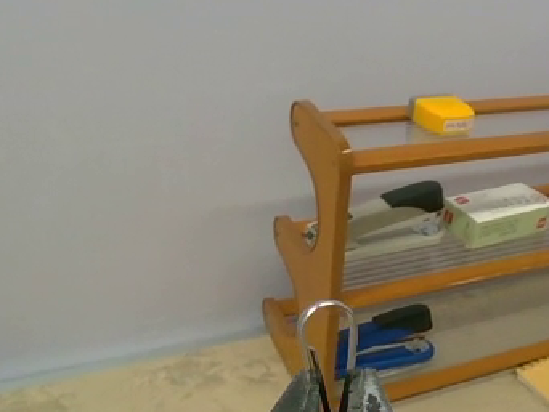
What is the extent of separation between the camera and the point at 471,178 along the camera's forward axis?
76.1 centimetres

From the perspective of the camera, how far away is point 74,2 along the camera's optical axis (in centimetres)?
56.7

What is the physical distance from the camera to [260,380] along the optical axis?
0.672 m

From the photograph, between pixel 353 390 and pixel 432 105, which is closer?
pixel 353 390

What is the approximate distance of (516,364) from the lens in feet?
2.203

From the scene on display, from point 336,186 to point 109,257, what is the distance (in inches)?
11.93

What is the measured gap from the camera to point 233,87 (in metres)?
0.638

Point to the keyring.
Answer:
(326, 324)

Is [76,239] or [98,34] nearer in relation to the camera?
[98,34]

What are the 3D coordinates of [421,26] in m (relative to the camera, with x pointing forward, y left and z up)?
(0.665, -0.156, 0.189)

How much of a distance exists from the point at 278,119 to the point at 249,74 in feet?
0.184

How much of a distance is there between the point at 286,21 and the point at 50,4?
203mm

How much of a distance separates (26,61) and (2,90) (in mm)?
33

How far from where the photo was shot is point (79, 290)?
0.686 meters

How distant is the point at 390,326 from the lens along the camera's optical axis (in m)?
0.663

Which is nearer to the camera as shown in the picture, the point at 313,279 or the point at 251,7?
the point at 313,279

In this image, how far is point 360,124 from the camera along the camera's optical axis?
55.4 centimetres

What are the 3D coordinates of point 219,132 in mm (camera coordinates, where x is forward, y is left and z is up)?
(654, 53, 72)
